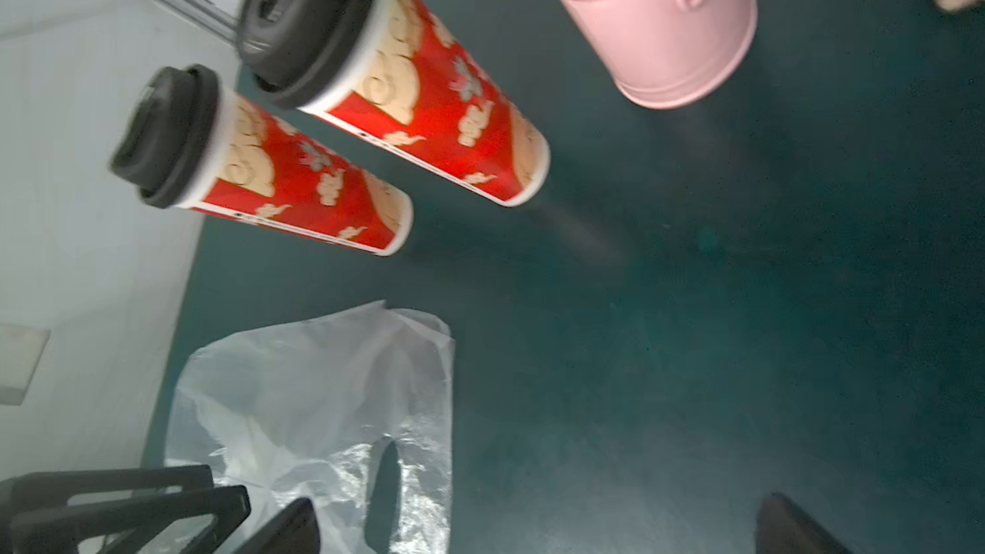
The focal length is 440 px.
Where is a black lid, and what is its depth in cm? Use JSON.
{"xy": [159, 151], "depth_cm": 25.4}
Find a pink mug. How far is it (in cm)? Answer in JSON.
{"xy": [660, 0], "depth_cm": 21.7}
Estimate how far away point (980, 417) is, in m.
0.179
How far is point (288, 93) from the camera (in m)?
0.199
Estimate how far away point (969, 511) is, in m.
0.175
